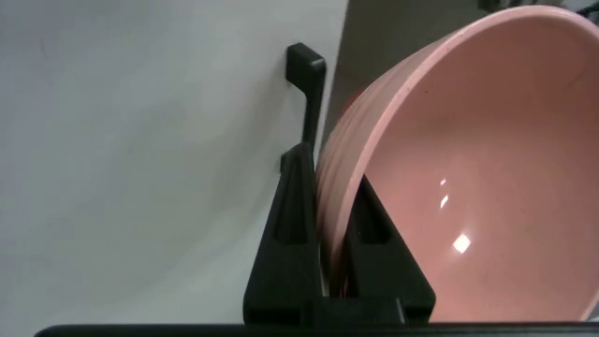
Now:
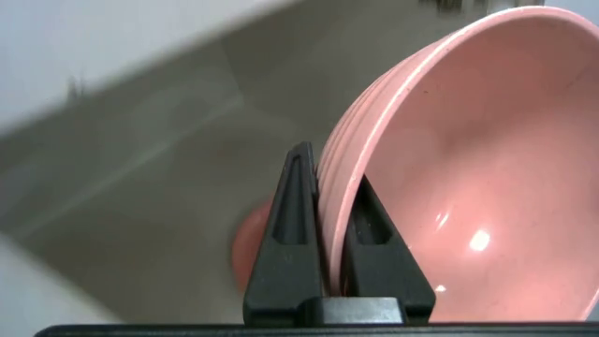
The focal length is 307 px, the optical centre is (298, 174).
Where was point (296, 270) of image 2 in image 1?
on the gripper
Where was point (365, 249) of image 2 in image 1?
on the gripper
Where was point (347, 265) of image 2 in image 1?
on the gripper
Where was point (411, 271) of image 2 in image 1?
on the gripper
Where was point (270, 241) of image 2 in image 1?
on the gripper
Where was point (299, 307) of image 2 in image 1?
on the gripper
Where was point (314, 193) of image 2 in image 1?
on the gripper
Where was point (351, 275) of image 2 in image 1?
on the gripper
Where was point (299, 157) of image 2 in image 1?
on the gripper
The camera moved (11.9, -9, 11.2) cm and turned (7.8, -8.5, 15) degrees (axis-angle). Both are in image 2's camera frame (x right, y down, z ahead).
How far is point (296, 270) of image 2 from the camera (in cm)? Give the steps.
Match in image 1: it moves with the camera, so can't triangulate
Depth ≈ 6.8 cm
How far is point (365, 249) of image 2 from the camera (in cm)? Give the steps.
Match in image 1: it moves with the camera, so can't triangulate
Depth ≈ 7.2 cm
